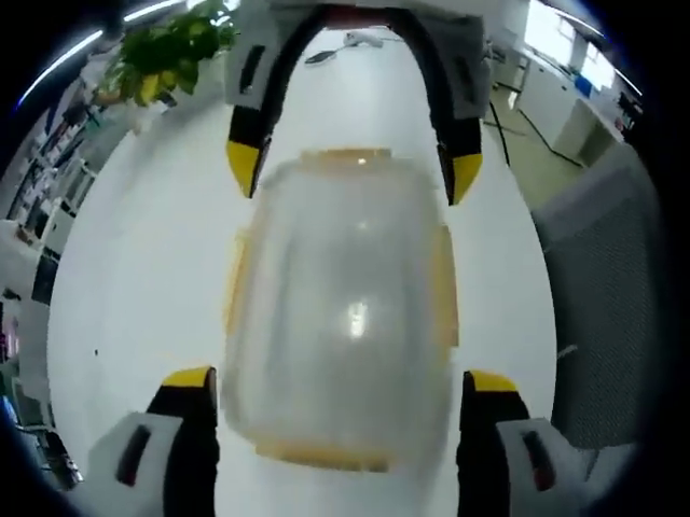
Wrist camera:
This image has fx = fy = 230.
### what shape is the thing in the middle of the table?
a rectangle with rounded corners

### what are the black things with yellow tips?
gripper fingers

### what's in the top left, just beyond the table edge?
a leafy plant

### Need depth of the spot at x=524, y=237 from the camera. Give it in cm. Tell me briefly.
Maybe 18.0 centimetres.

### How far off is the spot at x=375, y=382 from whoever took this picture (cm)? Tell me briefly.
15.1 centimetres.

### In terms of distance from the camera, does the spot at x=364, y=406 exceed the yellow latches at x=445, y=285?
no

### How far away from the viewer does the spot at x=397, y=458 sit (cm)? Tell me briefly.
About 12.5 centimetres from the camera.

